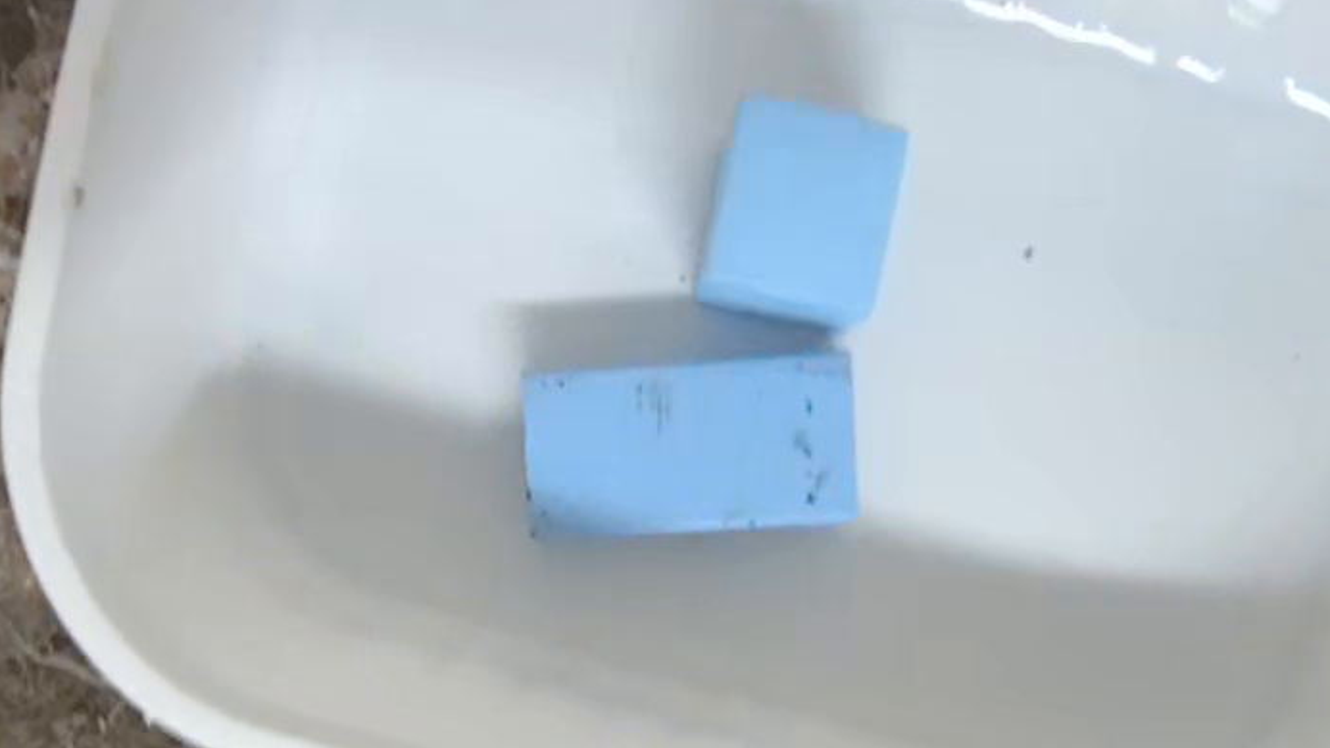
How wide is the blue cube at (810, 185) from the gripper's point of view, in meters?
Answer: 0.030m.
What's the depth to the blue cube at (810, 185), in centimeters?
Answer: 21.7cm.
